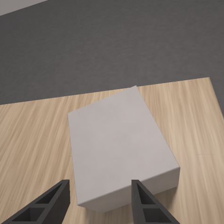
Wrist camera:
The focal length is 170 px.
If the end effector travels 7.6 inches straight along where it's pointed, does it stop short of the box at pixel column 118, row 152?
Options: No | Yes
No
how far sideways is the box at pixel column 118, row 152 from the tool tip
Right: 0.011 metres.
